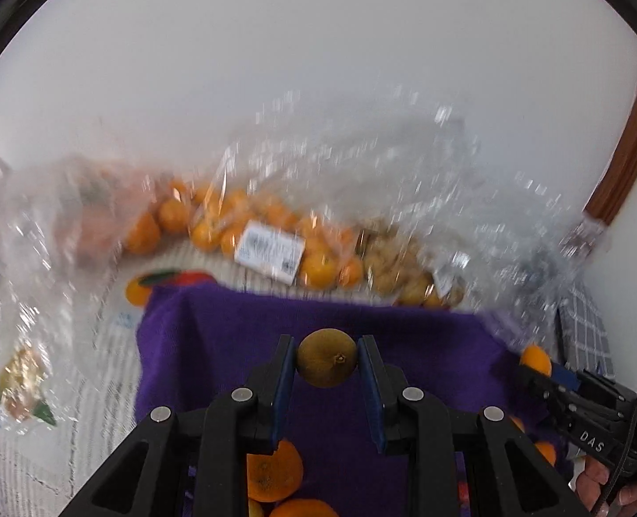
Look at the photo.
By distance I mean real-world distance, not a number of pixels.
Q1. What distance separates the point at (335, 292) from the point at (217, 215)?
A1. 131 millimeters

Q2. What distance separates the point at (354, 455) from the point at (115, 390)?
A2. 170 millimeters

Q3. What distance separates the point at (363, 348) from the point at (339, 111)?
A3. 213 millimeters

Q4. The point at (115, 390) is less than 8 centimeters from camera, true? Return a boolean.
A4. False

